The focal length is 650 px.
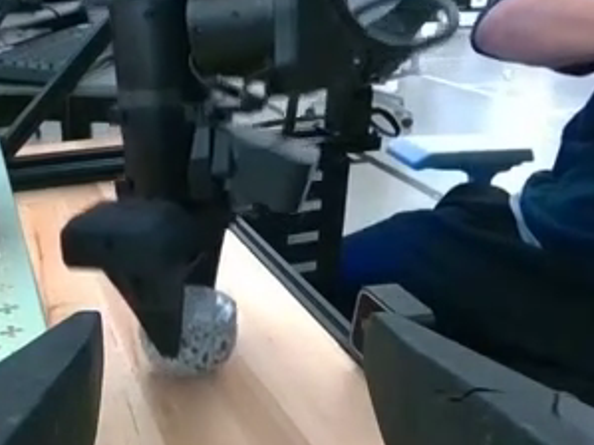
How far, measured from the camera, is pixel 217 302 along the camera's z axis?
0.408m

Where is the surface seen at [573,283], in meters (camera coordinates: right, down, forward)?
(0.290, 0.065, 0.753)

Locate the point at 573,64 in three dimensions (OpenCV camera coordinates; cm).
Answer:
(26.0, -15.2, 67.6)

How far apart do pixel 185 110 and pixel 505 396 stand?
28.9cm

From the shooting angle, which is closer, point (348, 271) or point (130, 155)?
point (130, 155)

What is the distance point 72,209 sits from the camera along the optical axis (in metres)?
0.673

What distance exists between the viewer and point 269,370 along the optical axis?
0.452 m

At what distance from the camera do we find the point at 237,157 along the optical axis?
35.4cm

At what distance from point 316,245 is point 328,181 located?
0.299 ft

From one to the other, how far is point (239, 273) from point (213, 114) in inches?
10.07

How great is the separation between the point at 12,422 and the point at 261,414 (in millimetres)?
358

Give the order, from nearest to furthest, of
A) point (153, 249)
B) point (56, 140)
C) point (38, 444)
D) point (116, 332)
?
point (38, 444) → point (153, 249) → point (116, 332) → point (56, 140)

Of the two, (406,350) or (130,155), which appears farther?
(130,155)

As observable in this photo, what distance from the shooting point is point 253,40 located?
1.034ft

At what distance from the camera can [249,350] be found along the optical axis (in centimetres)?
47.0

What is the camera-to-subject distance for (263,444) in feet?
1.248

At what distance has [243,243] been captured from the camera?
0.643 meters

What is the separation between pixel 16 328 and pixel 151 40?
175 millimetres

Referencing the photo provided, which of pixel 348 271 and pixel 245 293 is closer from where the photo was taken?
pixel 245 293

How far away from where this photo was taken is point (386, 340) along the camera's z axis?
0.102 metres

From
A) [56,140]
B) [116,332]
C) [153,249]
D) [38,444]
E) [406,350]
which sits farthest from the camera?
[56,140]

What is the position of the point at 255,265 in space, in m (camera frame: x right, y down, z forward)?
(-0.041, 0.040, 0.603)

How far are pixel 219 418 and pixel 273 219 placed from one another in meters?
0.479
